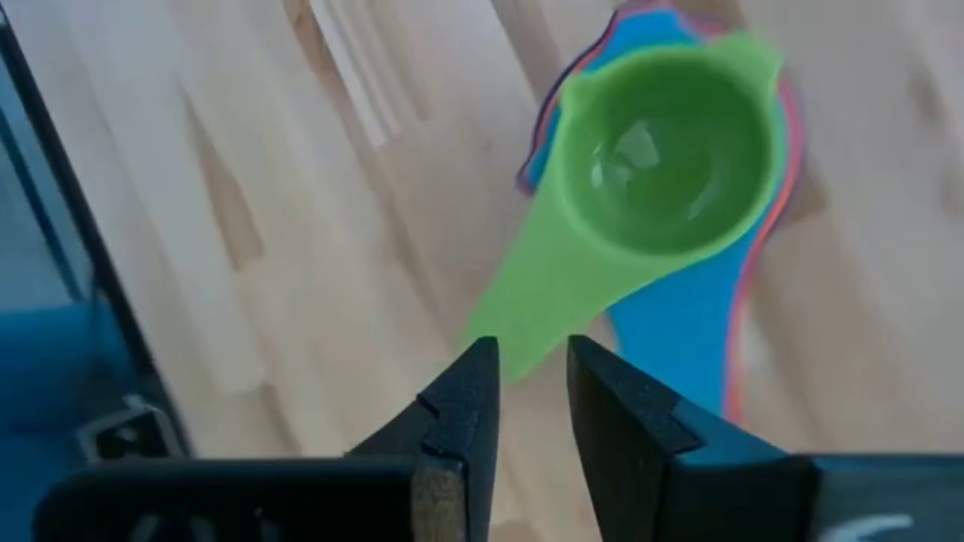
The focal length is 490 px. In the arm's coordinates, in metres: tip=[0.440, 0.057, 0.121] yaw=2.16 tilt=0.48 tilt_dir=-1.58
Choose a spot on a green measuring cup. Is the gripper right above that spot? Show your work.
Green measuring cup: pixel (654, 194)
Where the gripper would land: (593, 310)
Gap right in the image ≈ 0.018 m
Gap up in the image ≈ 0.039 m
Image right, in the arm's axes = (cos(yaw), sin(yaw)) = (cos(2.16), sin(2.16)) = (-0.556, 0.831)
Image up, in the arm's axes = (-sin(yaw), cos(yaw)) = (-0.831, -0.556)
Move = gap right × image right + gap up × image up = 0.018 × (-0.556, 0.831) + 0.039 × (-0.831, -0.556) = (-0.042, -0.007) m
Goal = tip + move = (0.440, 0.057) + (-0.042, -0.007) = (0.398, 0.050) m
Length of the move = √((-0.042)² + (-0.007)²) = 0.043 m
Lined up (within 0.02 m)? 0.043 ≥ 0.02, so no
